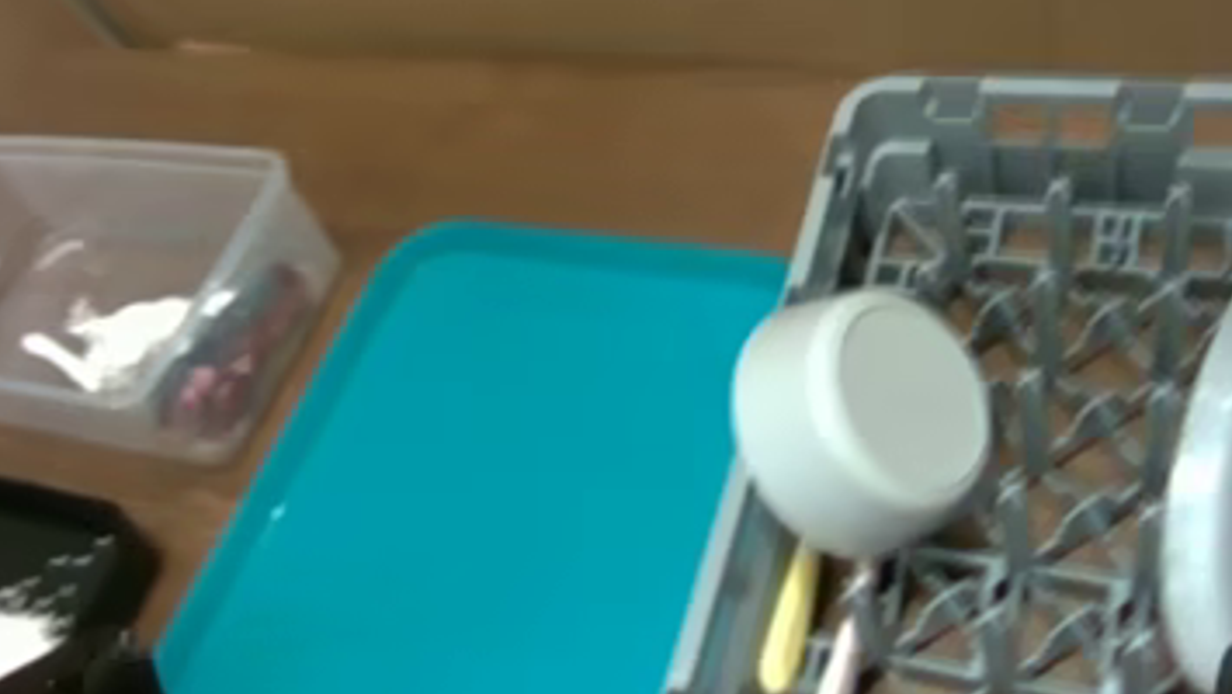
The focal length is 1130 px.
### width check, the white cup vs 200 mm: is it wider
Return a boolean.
false

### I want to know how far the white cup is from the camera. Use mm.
456

